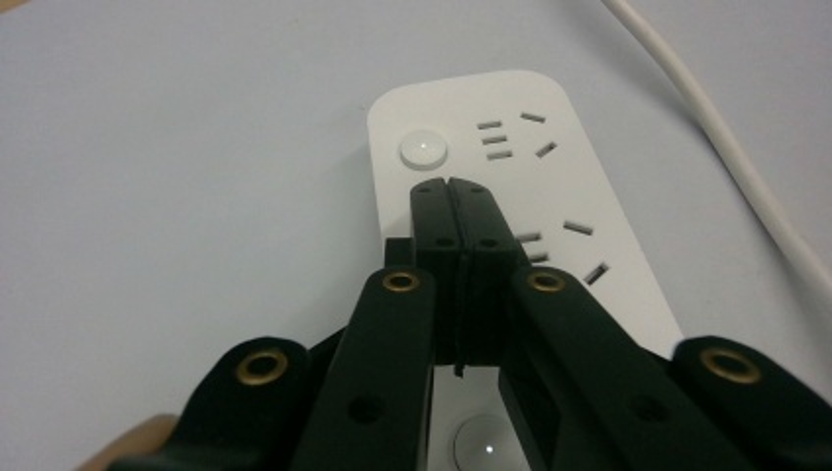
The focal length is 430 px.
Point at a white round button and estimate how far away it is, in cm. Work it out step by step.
Position in the image: (424, 152)
Edge pixels: (399, 150), (446, 150)
Apparent size = 446 - 399 = 47 px
Physical size ~ 1.5 cm
Distance = focal length * physical size / apparent size = 430 * 1.5 / 47 = 13.7 cm
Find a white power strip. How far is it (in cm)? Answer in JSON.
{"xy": [511, 187], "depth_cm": 12.6}
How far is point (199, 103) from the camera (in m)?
0.202
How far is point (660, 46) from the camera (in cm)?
17.8
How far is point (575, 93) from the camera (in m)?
0.187
